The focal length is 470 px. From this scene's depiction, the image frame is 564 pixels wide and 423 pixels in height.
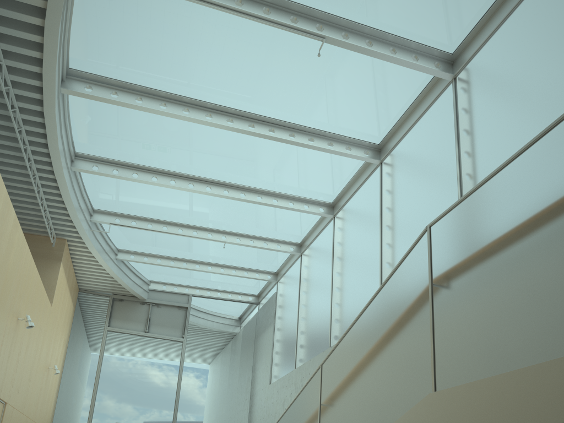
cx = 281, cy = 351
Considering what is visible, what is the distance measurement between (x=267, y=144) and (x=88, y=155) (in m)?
2.84

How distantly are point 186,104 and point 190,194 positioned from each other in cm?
224

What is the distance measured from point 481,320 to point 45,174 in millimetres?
7098

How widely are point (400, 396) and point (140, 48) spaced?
17.0 ft

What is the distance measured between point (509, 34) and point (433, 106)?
1260 mm

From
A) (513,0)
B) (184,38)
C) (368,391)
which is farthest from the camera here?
(184,38)

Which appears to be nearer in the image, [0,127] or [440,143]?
[440,143]

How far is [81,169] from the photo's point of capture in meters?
7.36

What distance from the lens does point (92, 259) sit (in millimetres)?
10048

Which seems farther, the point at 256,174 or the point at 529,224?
the point at 256,174

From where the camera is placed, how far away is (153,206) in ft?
29.0

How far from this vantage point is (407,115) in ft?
21.2

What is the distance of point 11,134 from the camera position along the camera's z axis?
20.3 feet

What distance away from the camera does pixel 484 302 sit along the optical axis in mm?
2211

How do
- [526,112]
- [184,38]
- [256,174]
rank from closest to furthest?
1. [526,112]
2. [184,38]
3. [256,174]

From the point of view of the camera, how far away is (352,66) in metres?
5.68

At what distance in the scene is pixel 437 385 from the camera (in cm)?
246

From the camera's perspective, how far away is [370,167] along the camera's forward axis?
7.43m

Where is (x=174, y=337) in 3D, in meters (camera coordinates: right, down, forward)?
(-2.84, -0.36, 12.35)

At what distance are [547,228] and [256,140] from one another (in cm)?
592

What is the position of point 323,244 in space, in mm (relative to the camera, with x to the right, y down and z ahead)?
(804, -2074, 9043)

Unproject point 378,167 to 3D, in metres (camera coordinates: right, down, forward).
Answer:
(1.49, -2.84, 7.21)

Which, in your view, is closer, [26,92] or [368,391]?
[368,391]
